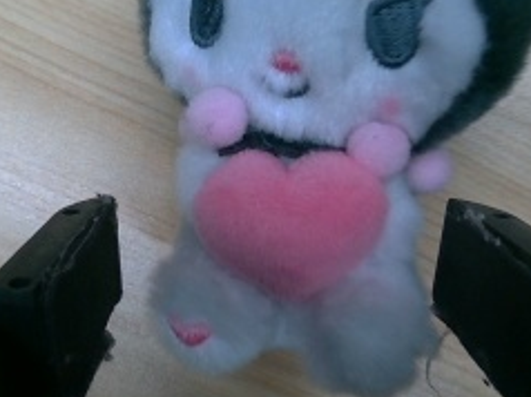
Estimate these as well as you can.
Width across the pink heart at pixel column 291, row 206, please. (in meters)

roughly 0.027 m

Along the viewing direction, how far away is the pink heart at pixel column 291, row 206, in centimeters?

Somewhere near 7.5 cm.

